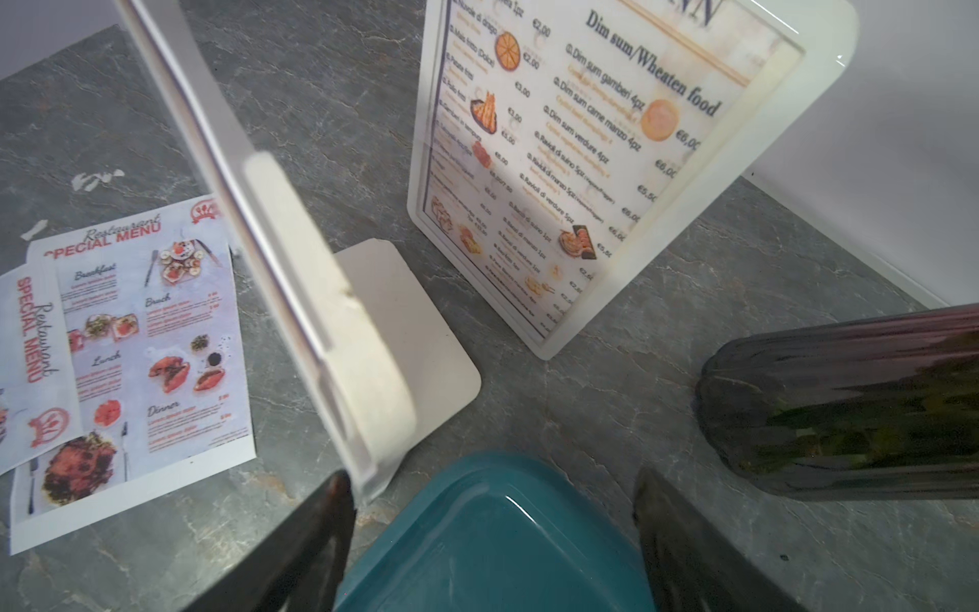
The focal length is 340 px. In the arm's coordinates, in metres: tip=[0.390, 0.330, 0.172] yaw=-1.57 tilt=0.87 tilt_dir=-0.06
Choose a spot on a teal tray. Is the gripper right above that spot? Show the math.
Teal tray: at (503, 539)
Going straight down, the gripper lands at: (477, 471)
Error right in the picture ≈ 0.019 m
Error up in the picture ≈ -0.038 m
Picture right, in the arm's axes = (cos(yaw), sin(yaw)) = (cos(-1.57), sin(-1.57)) = (0.001, -1.000)
Picture up, in the arm's axes = (-sin(yaw), cos(yaw)) = (1.000, 0.001)
Move = error right × picture right + error up × picture up = 0.019 × (0.001, -1.000) + (-0.038) × (1.000, 0.001) = (-0.038, -0.019) m
Goal = tip + move = (0.390, 0.330) + (-0.038, -0.019) = (0.352, 0.311) m
Distance to move = √((-0.038)² + (-0.019)²) = 0.042 m
Lined up (within 0.02 m)? 0.042 ≥ 0.02, so no
